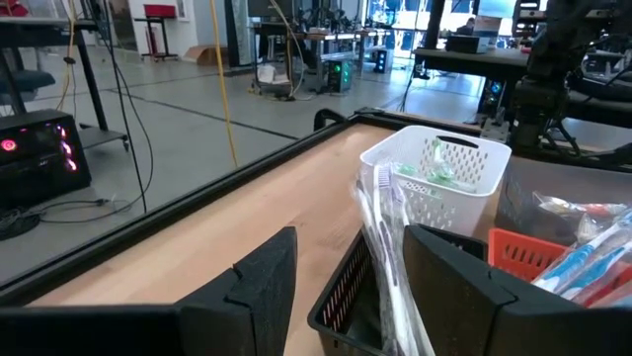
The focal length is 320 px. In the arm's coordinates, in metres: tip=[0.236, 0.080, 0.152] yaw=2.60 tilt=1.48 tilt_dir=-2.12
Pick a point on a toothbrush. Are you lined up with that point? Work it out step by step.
Toothbrush: at (556, 277)
Going straight down, the gripper lands: below the picture
Error right in the picture ≈ 0.191 m
Error up in the picture ≈ 0.109 m
Picture right, in the arm's axes = (cos(yaw), sin(yaw)) = (cos(2.60), sin(2.60)) = (-0.857, 0.516)
Picture up, in the arm's axes = (-sin(yaw), cos(yaw)) = (-0.516, -0.857)
Move = error right * picture right + error up * picture up = 0.191 * (-0.857, 0.516) + 0.109 * (-0.516, -0.857) = (-0.220, 0.005) m
Target = tip + move = (0.236, 0.080) + (-0.220, 0.005) = (0.016, 0.085) m
Distance to move = sqrt((-0.220)^2 + 0.005^2) = 0.220 m
Lined up (within 0.02 m)? 0.220 >= 0.02, so no
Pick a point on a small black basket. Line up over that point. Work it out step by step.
Small black basket: at (343, 316)
Going straight down, the gripper lands: below the picture
Error right in the picture ≈ 0.018 m
Error up in the picture ≈ 0.096 m
Picture right, in the arm's axes = (cos(yaw), sin(yaw)) = (cos(2.60), sin(2.60)) = (-0.857, 0.516)
Picture up, in the arm's axes = (-sin(yaw), cos(yaw)) = (-0.516, -0.857)
Move = error right * picture right + error up * picture up = 0.018 * (-0.857, 0.516) + 0.096 * (-0.516, -0.857) = (-0.065, -0.073) m
Target = tip + move = (0.236, 0.080) + (-0.065, -0.073) = (0.171, 0.007) m
Distance to move = sqrt((-0.065)^2 + (-0.073)^2) = 0.098 m
Lined up to begin with (within 0.02 m)? 0.098 >= 0.02, so no
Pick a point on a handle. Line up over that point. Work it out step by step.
Handle: at (448, 138)
Going straight down, the gripper lands: below the picture
Error right in the picture ≈ 0.189 m
Error up in the picture ≈ 0.367 m
Picture right, in the arm's axes = (cos(yaw), sin(yaw)) = (cos(2.60), sin(2.60)) = (-0.857, 0.516)
Picture up, in the arm's axes = (-sin(yaw), cos(yaw)) = (-0.516, -0.857)
Move = error right * picture right + error up * picture up = 0.189 * (-0.857, 0.516) + 0.367 * (-0.516, -0.857) = (-0.351, -0.217) m
Target = tip + move = (0.236, 0.080) + (-0.351, -0.217) = (-0.115, -0.137) m
Distance to move = sqrt((-0.351)^2 + (-0.217)^2) = 0.413 m
Lined up to begin with (within 0.02 m)? 0.413 >= 0.02, so no
